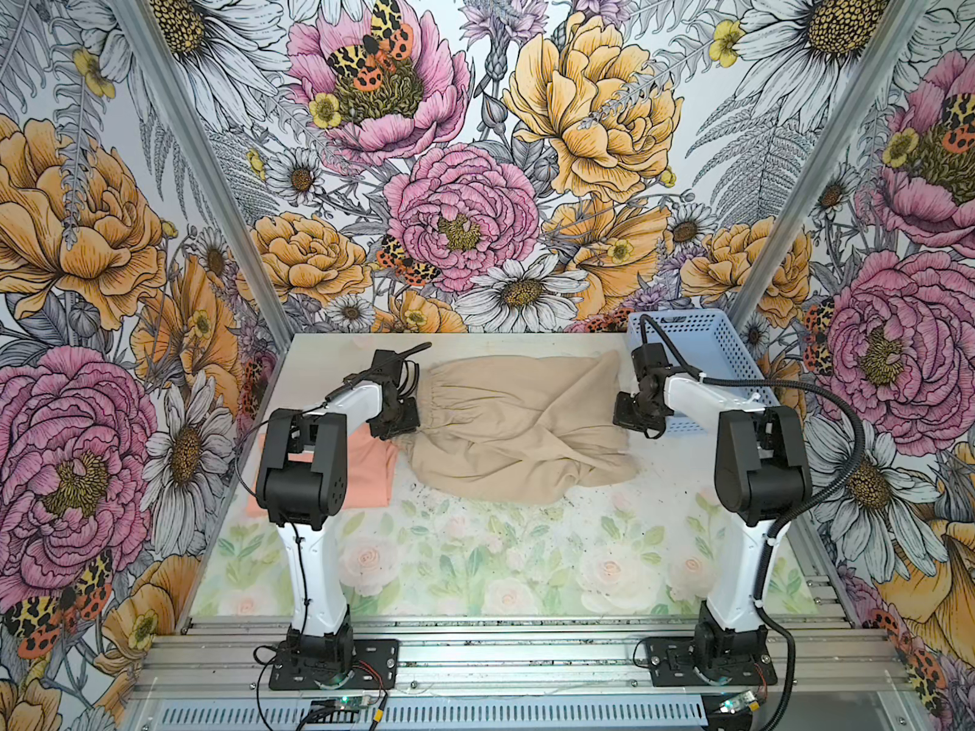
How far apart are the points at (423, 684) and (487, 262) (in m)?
0.855
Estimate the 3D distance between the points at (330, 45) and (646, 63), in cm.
53.9
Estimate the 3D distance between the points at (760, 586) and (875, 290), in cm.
56.4
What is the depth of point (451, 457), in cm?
97.0
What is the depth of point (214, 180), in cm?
91.1
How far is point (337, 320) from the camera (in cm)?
124.1
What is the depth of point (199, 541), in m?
0.910
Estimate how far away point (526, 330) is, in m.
1.275
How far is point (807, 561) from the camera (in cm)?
88.3
